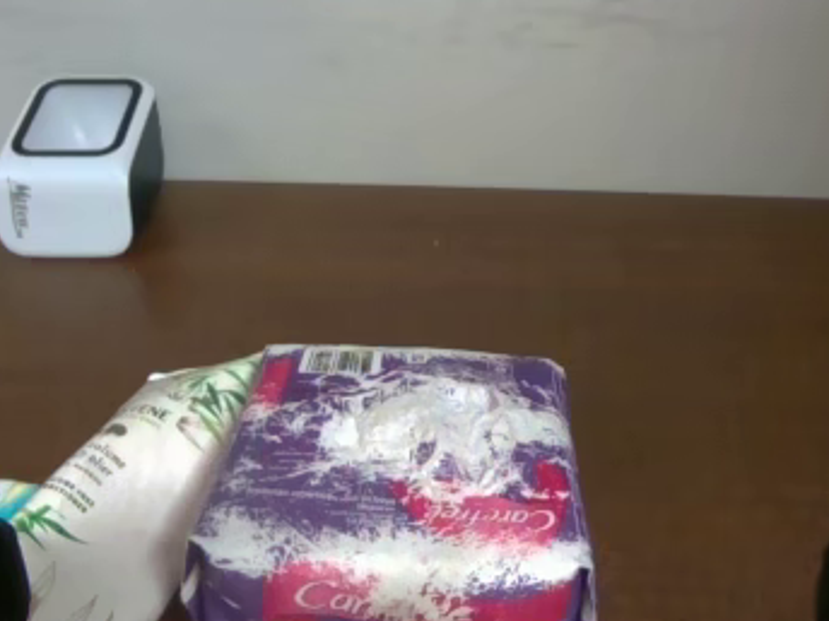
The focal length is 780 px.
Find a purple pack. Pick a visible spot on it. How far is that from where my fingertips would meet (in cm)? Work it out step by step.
Where the fingertips would meet: pixel (408, 565), depth ≈ 9.5 cm
Purple pack: pixel (394, 559), depth ≈ 24.0 cm
Ahead = object depth − fingertip depth = 24.0 − 9.5 = 14.5 cm
Right of the fingertips ≈ -0.5 cm
Down from the fingertips ≈ 5.1 cm
Distance = √(ahead² + right² + down²) = √(14.5² + (-0.5)² + 5.1²) = 15.4 cm
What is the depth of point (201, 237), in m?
0.551
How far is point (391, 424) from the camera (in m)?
0.281
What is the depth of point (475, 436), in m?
0.277
